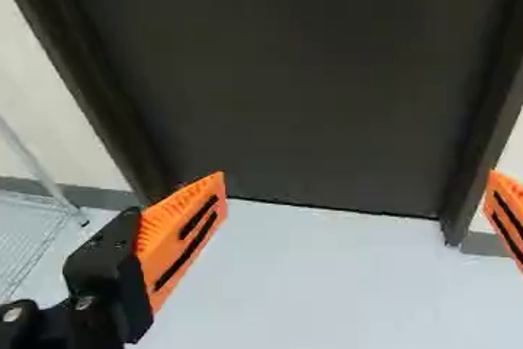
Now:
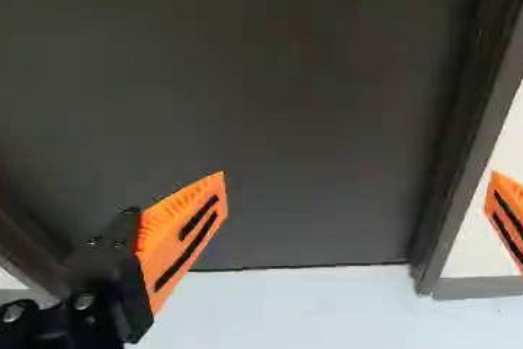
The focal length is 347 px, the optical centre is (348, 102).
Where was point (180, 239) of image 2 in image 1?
on the gripper
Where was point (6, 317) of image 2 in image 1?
on the gripper
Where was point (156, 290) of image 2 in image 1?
on the gripper
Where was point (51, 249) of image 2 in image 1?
[151, 161]
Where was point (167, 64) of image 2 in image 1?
[275, 6]
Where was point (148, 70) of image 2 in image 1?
[261, 9]
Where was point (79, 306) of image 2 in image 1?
on the gripper
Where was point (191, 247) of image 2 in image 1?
on the gripper
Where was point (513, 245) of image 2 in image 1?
on the gripper
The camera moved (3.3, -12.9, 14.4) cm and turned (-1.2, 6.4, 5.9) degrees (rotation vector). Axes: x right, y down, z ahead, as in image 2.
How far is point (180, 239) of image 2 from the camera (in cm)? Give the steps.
Same point in image 1: it moves with the camera, so can't triangulate
Estimated depth ≈ 14.4 cm
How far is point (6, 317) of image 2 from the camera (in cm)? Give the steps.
Same point in image 1: it moves with the camera, so can't triangulate
Estimated depth ≈ 9.6 cm
